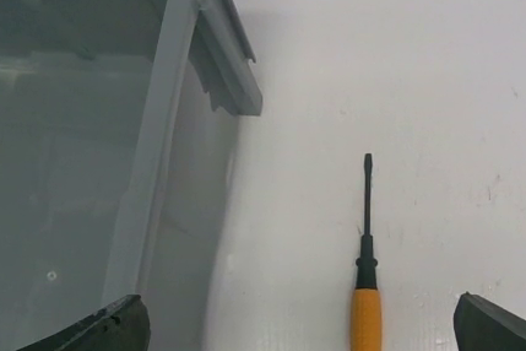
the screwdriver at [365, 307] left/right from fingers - right 42 millimeters
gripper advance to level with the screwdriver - 122 millimeters
